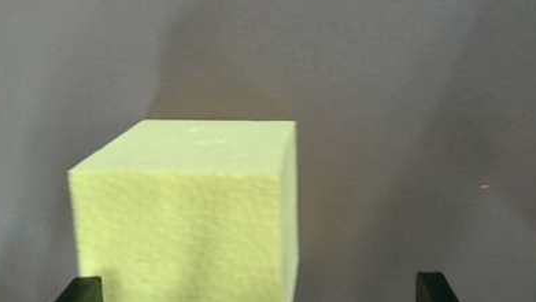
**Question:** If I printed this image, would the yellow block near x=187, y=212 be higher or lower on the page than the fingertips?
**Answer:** Higher

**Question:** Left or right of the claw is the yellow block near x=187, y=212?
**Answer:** Left

